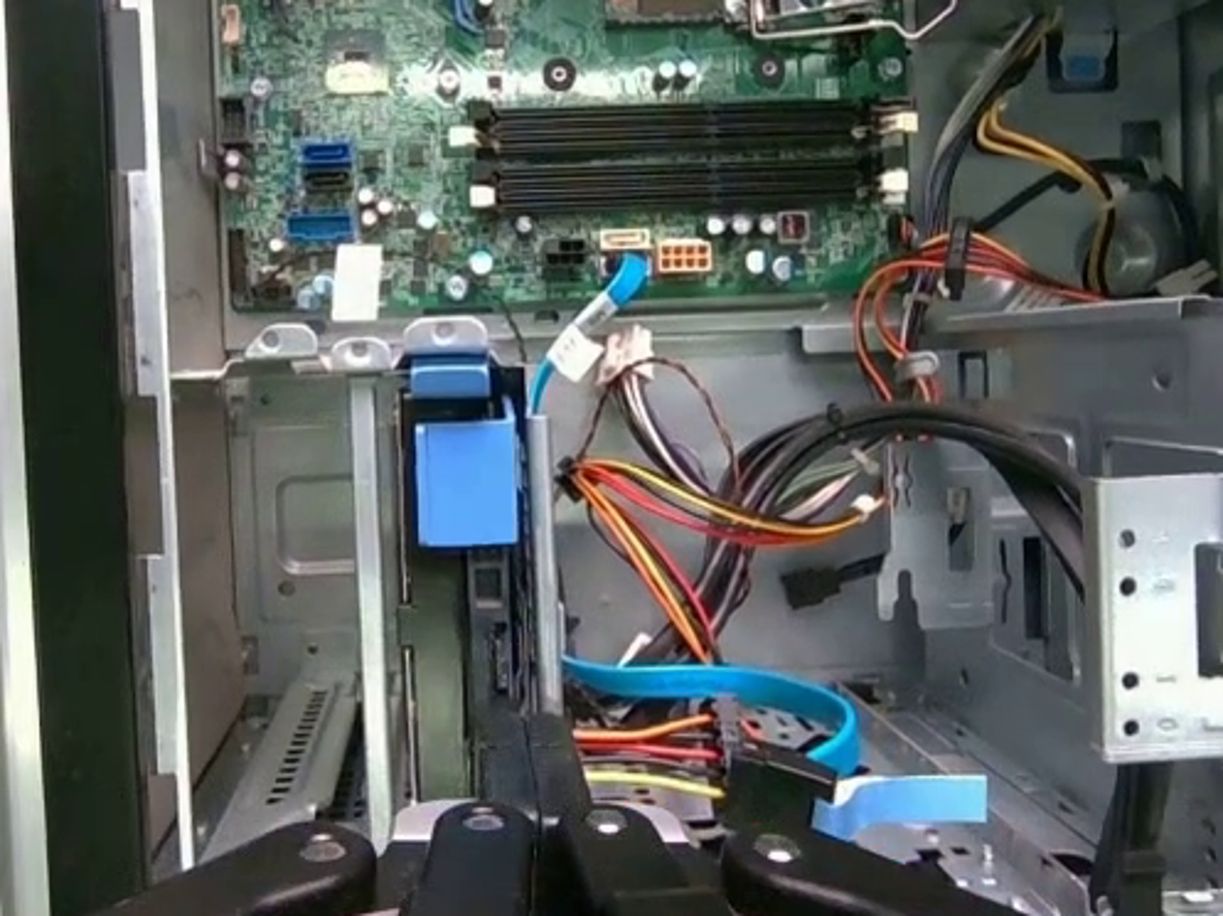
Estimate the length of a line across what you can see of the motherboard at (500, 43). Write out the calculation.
True size ≈ 24.3 cm
Opposite edges: (216, 46), (903, 40)
Size in the image = √((903 - 216)² + (46 - 40)²) = 687 px
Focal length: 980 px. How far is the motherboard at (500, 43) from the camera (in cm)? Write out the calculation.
Distance = focal length × true size / size in the image = 980 × 24.3 / 687 = 34.7 cm
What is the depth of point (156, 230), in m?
0.19
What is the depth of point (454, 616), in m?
0.21
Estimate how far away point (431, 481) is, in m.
0.20
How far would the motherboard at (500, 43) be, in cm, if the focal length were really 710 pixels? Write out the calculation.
Distance = focal length × true size / size in the image = 710 × 24.3 / 687 = 25.1 cm
